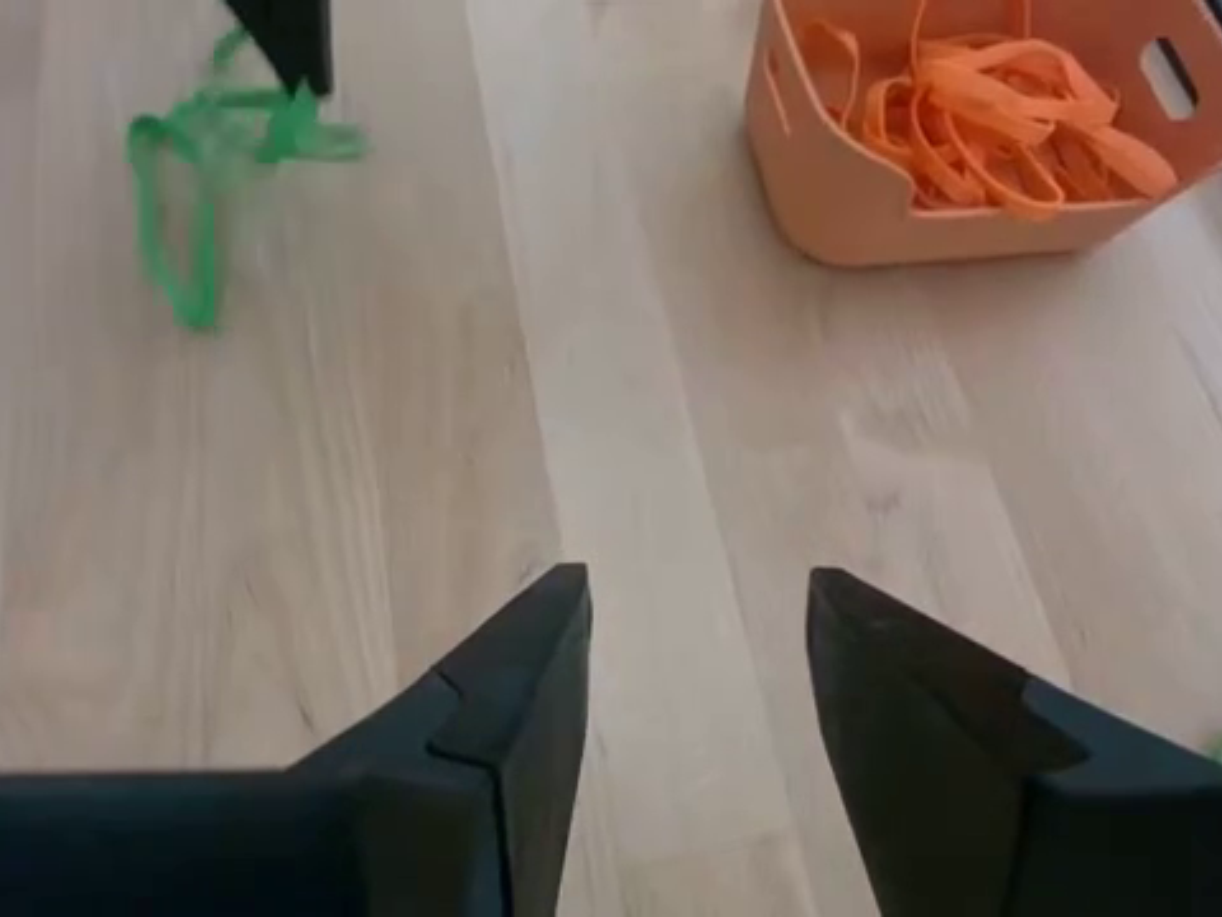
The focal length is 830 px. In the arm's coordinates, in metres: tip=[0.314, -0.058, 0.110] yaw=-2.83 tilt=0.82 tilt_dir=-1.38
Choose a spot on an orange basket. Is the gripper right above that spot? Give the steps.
Orange basket: pixel (843, 212)
Where the gripper would land: (611, 726)
Error right in the image: about 0.066 m
Error up in the image: about 0.145 m
Image right, in the arm's axes = (cos(yaw), sin(yaw)) = (cos(-2.83), sin(-2.83)) = (-0.952, -0.307)
Image up, in the arm's axes = (-sin(yaw), cos(yaw)) = (0.307, -0.952)
Move = error right * image right + error up * image up = 0.066 * (-0.952, -0.307) + 0.145 * (0.307, -0.952) = (-0.018, -0.158) m
Target = tip + move = (0.314, -0.058) + (-0.018, -0.158) = (0.296, -0.216) m
Length of the move = sqrt((-0.018)^2 + (-0.158)^2) = 0.159 m
Lined up (within 0.02 m)? 0.159 >= 0.02, so no
